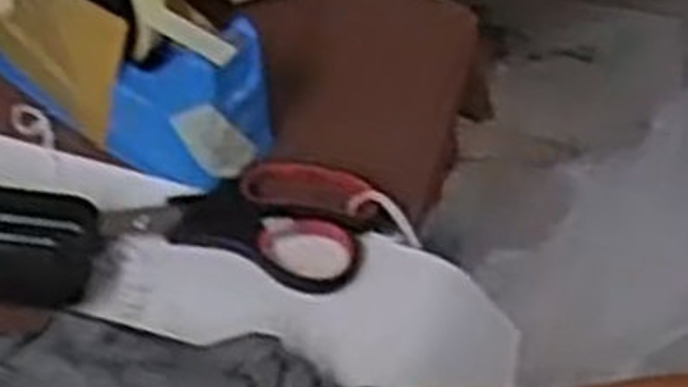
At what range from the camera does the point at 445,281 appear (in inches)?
24.48

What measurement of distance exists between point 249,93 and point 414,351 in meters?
0.137

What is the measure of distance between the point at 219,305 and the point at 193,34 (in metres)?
0.121

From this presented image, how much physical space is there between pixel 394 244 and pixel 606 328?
9.04 inches

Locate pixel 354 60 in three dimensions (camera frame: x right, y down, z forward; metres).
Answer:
(0.005, -0.069, 0.707)

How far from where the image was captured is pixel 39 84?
0.659 m

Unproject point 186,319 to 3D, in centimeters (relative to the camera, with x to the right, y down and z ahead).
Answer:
(-6.8, 5.5, 58.7)

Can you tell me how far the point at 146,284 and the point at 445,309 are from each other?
0.135 metres

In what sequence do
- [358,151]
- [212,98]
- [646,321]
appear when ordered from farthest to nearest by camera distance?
[646,321], [358,151], [212,98]

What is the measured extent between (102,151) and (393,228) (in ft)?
0.470

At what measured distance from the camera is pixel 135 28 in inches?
24.08

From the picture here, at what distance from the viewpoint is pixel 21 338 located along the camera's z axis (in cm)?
55.1

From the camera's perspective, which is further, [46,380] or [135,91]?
[135,91]

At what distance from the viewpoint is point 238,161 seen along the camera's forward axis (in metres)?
0.632

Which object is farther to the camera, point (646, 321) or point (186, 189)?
point (646, 321)

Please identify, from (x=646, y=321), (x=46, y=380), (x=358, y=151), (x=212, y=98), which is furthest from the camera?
(x=646, y=321)

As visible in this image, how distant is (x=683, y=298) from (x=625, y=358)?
0.050 metres

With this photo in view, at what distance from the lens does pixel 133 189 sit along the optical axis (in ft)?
2.070

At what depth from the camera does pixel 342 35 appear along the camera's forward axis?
0.712 meters

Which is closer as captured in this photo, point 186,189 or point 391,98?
point 186,189

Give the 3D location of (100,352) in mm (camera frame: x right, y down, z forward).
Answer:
(-98, 64, 543)

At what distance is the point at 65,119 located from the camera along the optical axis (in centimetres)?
65.4

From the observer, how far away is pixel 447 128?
0.698 metres
